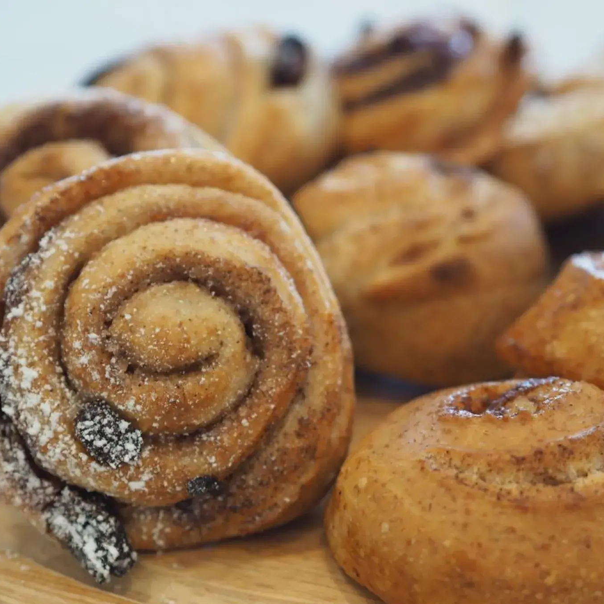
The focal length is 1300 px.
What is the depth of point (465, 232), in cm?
32.3
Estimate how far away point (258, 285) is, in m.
0.255
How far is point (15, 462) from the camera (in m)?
0.255
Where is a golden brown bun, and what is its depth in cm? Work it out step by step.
Position in the image: (150, 358)
Opposite edges: (34, 521), (274, 191)
Span in pixels = sqrt((274 - 34)^2 + (521 - 191)^2) = 408 px
Physical span: about 8.0 cm
Distance from the camera = focal length * physical span / span in pixels = 1300 * 8.0 / 408 = 25.5 cm
